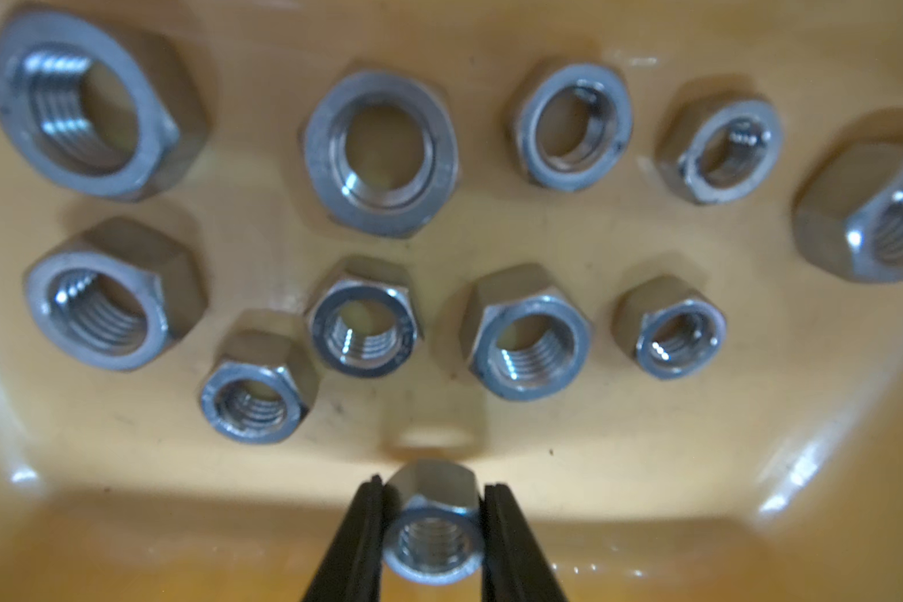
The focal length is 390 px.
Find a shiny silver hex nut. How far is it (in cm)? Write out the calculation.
Location: (894, 203)
Edges: (892, 142), (892, 281)
Span in the image = 281 − 142 = 139 px
Real span ≈ 2.5 cm
Depth = focal length × real span / span in the image = 390 × 2.5 / 139 = 7.0 cm
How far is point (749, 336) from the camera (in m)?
0.091
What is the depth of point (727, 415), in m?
0.102
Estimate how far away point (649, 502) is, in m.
0.116
